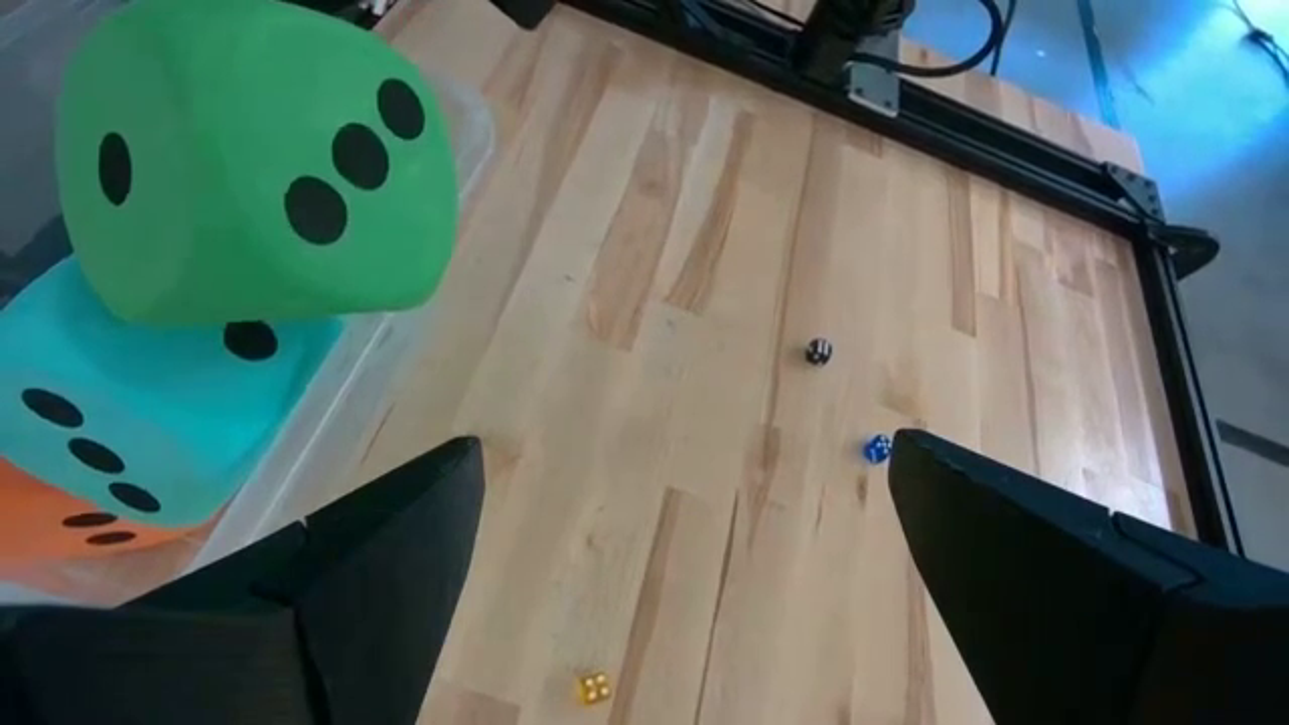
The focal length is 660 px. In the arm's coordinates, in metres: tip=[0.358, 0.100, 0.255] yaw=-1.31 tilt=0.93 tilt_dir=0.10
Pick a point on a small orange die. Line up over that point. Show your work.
Small orange die: at (593, 685)
Spot straight below the gripper: (550, 669)
Gap right in the image ~ 0.023 m
Gap up in the image ~ -0.007 m
Image right, in the arm's axes = (cos(yaw), sin(yaw)) = (cos(-1.31), sin(-1.31)) = (0.258, -0.966)
Image up, in the arm's axes = (-sin(yaw), cos(yaw)) = (0.966, 0.258)
Move = gap right * image right + gap up * image up = 0.023 * (0.258, -0.966) + (-0.007) * (0.966, 0.258) = (-0.001, -0.024) m
Goal = tip + move = (0.358, 0.100) + (-0.001, -0.024) = (0.357, 0.076) m
Length of the move = sqrt((-0.001)**2 + (-0.024)**2) = 0.024 m
Lined up already (within 0.02 m)? 0.024 >= 0.02, so no
